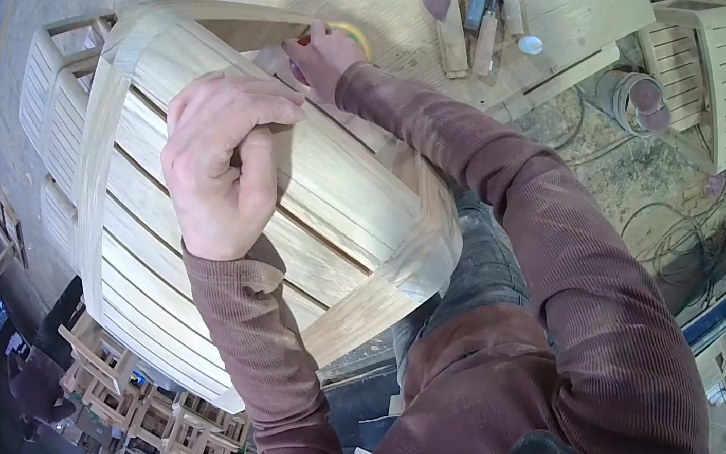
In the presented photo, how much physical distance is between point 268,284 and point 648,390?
221 millimetres

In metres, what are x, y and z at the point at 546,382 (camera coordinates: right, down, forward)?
(0.115, 0.100, 0.159)

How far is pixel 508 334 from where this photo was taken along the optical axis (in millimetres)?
360

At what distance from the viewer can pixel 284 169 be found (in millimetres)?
178

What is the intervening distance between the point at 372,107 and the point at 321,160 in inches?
5.82

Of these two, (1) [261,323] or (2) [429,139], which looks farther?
(2) [429,139]

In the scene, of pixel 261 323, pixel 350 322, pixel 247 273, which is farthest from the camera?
pixel 350 322

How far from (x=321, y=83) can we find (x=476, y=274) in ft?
1.24

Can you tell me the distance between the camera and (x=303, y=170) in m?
0.18

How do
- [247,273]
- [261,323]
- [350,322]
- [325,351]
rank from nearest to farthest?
[247,273] < [261,323] < [350,322] < [325,351]

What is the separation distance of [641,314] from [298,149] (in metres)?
0.21

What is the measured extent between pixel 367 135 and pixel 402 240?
332 millimetres

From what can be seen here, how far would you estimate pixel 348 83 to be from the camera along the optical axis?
30.9cm

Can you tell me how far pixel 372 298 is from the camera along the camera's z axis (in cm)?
22.2

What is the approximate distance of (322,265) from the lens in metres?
0.21

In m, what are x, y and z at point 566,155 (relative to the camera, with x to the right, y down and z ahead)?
(0.757, -0.274, 0.991)

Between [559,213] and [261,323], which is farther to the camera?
[261,323]

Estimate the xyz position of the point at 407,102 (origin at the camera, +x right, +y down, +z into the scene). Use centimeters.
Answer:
(4.0, -11.7, 27.9)

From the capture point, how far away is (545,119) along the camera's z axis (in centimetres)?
93.0

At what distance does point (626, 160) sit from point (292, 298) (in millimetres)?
1360

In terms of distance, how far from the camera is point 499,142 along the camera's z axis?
0.766ft

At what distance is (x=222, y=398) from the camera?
15.64 inches
